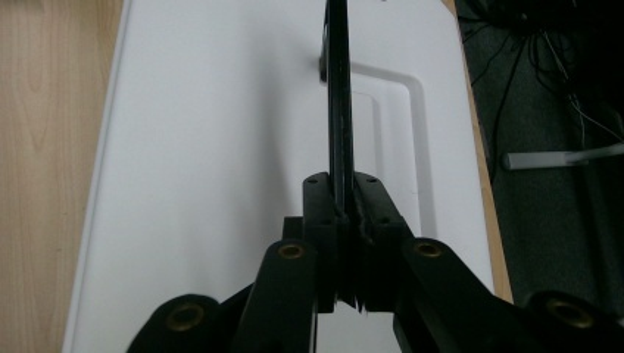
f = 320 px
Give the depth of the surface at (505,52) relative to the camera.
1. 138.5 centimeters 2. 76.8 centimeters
1.

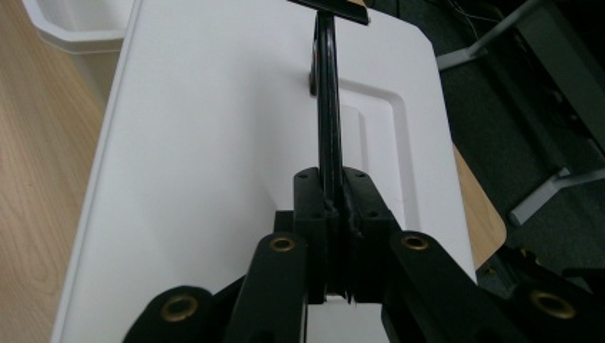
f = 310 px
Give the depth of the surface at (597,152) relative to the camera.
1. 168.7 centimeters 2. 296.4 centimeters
1.

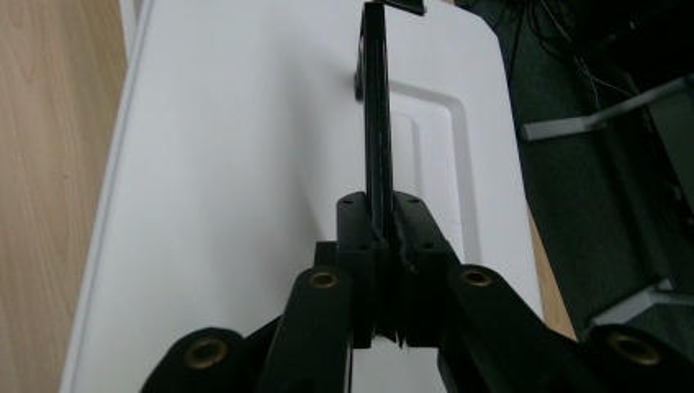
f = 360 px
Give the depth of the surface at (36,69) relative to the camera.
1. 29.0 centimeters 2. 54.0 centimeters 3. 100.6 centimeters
1.

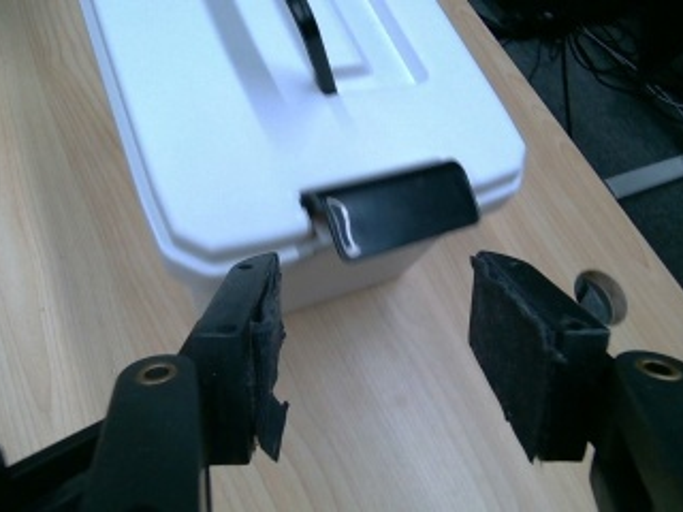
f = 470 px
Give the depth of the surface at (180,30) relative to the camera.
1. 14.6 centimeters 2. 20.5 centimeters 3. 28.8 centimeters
2.

